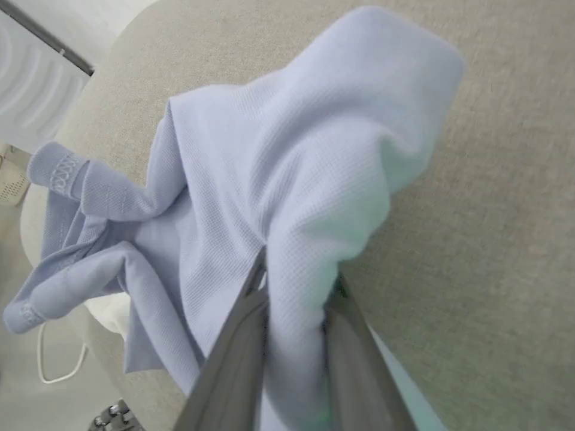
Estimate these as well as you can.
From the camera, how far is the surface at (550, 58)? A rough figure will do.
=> Roughly 0.15 m.
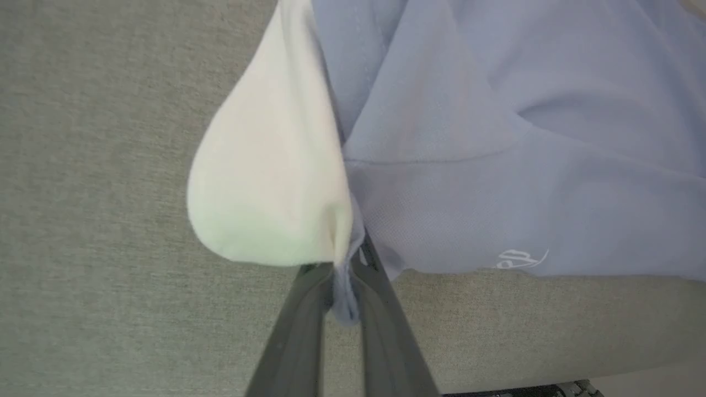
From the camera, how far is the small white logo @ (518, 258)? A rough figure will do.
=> Roughly 0.16 m.
